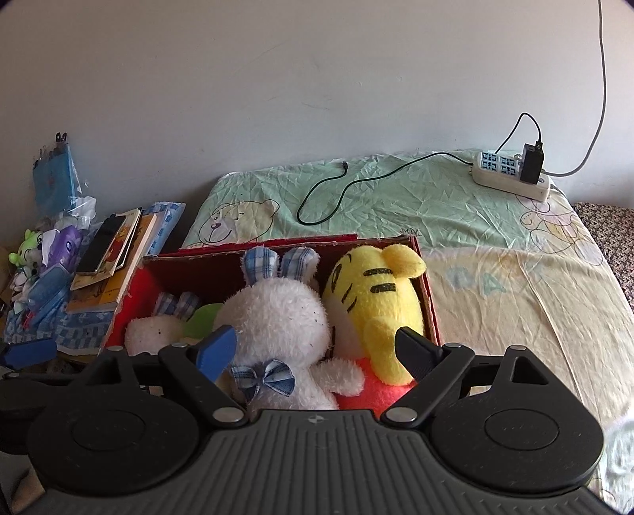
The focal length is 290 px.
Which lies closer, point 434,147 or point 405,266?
point 405,266

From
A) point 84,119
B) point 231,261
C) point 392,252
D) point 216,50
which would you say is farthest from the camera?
point 84,119

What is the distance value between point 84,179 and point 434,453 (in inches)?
39.04

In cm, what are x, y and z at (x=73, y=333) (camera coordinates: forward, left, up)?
(40.8, 47.3, -14.6)

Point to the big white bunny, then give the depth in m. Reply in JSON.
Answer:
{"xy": [277, 312], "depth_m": 0.167}

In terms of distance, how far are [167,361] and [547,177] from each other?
650mm

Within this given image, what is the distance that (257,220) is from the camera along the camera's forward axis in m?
0.52

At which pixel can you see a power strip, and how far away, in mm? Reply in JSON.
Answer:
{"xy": [511, 174], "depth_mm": 463}

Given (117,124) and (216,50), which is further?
(117,124)

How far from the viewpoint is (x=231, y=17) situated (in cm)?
40.5

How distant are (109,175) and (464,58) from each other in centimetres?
92.8

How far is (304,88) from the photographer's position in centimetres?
52.3

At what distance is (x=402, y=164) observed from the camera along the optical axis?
0.58 metres

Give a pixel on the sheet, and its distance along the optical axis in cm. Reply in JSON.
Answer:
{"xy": [495, 285], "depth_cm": 35.0}

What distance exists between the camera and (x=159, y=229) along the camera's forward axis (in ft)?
1.87

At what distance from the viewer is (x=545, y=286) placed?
0.33m

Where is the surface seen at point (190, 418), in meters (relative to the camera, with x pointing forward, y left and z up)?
(0.052, 0.027, -0.034)

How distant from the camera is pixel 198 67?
0.48 meters

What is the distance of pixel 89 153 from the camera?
0.60m

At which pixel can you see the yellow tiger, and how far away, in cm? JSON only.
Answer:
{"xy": [377, 300], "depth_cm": 17.9}

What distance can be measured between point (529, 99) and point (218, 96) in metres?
0.70
